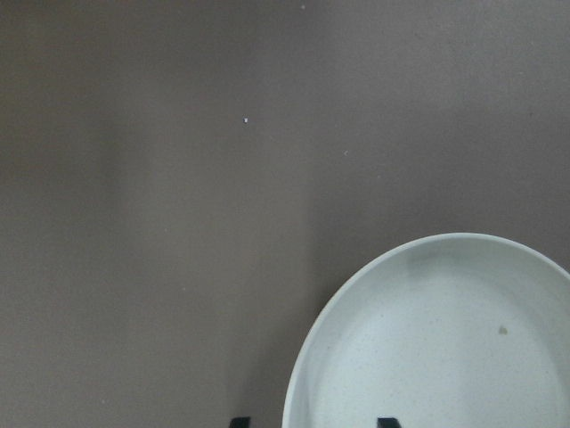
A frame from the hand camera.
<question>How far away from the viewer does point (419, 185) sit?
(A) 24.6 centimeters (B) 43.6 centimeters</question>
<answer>A</answer>
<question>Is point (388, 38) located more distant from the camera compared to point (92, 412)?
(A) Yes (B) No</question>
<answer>A</answer>
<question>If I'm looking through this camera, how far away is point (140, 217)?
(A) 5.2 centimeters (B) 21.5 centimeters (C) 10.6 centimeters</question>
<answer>B</answer>
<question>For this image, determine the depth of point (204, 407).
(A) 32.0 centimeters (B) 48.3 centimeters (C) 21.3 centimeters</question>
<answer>C</answer>
